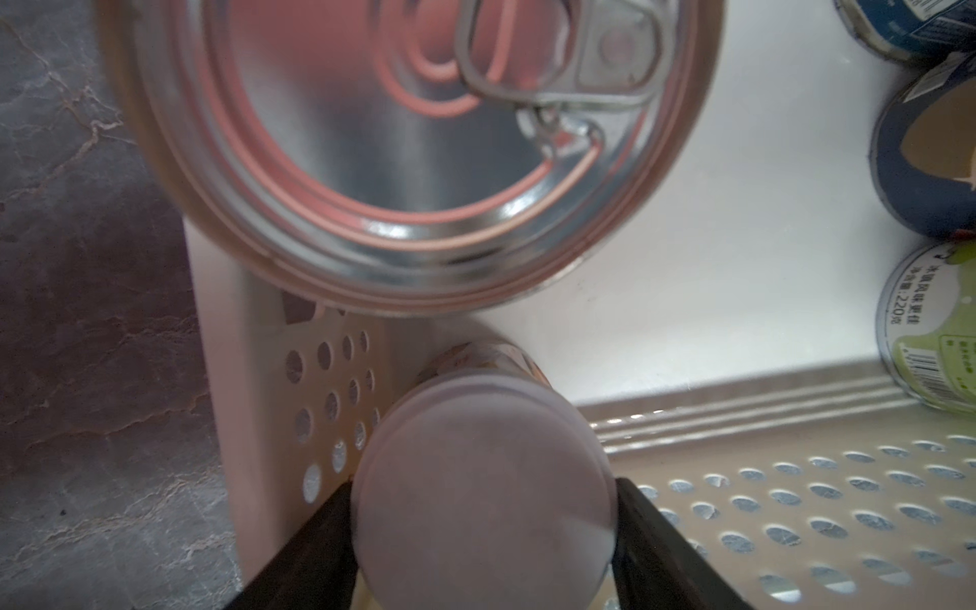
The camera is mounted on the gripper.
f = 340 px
I'm aiming for the blue soup can at column 889, row 32: left or right from here?
Options: right | left
right

How far forward must the end effector still travel before its fingertips draw even with the blue soup can at column 889, row 32?
Options: 4.6 inches | 2.9 inches
4.6 inches

Measure how far the blue soup can at column 889, row 32 sits above or below the gripper's centerline in the wrist view.
Options: down by 4.7 inches | up by 4.7 inches
up by 4.7 inches

